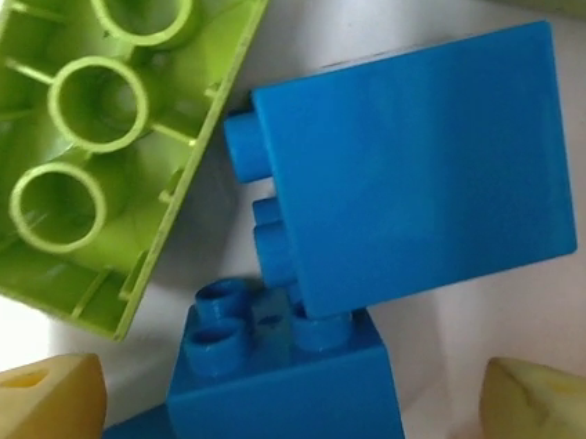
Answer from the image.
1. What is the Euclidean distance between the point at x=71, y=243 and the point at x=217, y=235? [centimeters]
3.0
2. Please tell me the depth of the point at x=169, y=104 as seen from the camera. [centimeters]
8.7
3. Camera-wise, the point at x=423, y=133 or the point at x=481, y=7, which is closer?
point at x=423, y=133
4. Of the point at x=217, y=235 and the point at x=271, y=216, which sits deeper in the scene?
point at x=217, y=235
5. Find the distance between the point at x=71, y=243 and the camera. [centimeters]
7.9
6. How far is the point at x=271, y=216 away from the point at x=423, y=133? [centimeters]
2.5
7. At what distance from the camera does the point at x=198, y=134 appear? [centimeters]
8.1
